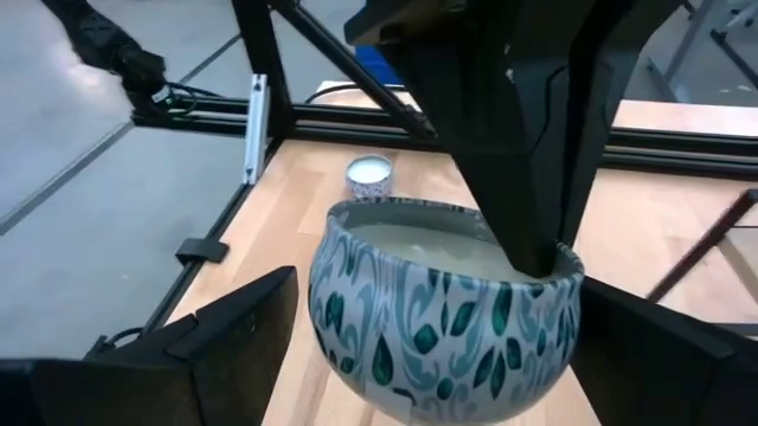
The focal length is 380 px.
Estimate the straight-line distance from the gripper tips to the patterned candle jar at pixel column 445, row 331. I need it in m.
0.046 metres
